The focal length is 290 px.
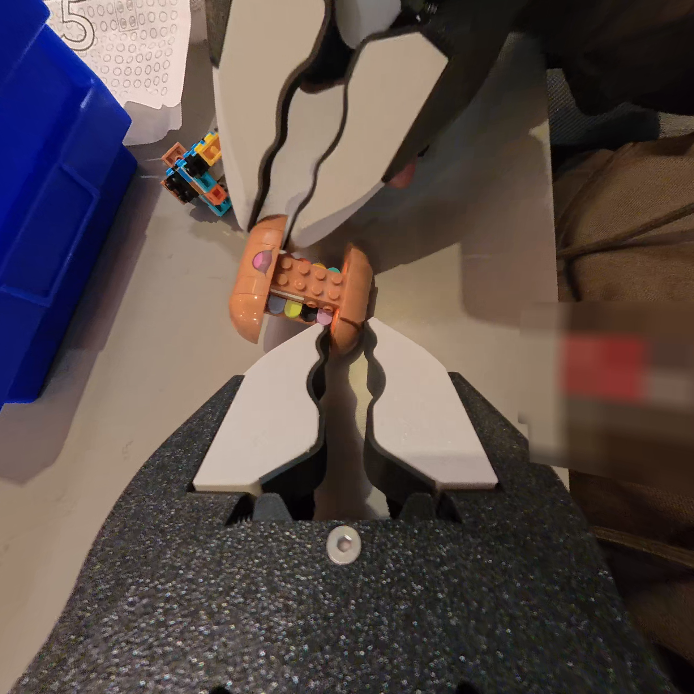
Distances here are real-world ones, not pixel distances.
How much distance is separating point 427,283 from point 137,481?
144 millimetres

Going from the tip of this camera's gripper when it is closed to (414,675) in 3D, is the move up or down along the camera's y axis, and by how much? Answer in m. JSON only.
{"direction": "down", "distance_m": 0.051}

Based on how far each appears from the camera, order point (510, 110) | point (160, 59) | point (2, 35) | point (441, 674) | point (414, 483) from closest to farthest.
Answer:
1. point (441, 674)
2. point (414, 483)
3. point (2, 35)
4. point (510, 110)
5. point (160, 59)

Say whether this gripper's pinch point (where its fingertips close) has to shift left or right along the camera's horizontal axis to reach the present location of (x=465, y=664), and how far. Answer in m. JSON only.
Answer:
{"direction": "right", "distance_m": 0.016}

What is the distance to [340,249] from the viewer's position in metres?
0.173

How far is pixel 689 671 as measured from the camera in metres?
0.105

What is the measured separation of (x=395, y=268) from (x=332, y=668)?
154 millimetres

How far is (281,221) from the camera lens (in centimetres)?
13.2

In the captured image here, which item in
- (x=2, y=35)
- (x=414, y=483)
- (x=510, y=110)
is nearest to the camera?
(x=414, y=483)

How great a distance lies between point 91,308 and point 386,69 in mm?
216

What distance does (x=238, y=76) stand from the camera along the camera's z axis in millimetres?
99

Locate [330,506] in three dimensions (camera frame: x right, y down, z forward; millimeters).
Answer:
(-7, 74, 134)

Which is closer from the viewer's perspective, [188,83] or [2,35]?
[2,35]

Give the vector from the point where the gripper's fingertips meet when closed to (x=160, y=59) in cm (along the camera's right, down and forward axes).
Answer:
(-13.0, -19.2, 6.0)

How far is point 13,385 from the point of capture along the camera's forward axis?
0.164m

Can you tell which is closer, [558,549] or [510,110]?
[558,549]

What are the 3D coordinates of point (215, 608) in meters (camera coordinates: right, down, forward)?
(-0.019, 0.038, 0.043)

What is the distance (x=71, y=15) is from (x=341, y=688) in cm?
40.0

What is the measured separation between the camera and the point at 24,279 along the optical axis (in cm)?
15.2

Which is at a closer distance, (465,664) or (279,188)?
(465,664)

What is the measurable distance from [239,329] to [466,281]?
11.6cm

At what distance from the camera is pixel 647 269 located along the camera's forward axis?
13.7 centimetres

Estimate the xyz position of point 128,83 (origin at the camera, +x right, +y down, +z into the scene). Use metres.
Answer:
(-0.159, -0.191, 0.211)

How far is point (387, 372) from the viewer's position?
95 millimetres

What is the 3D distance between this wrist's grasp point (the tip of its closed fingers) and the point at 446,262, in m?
0.067

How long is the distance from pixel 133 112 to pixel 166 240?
9.0cm

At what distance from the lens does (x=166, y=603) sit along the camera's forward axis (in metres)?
0.043
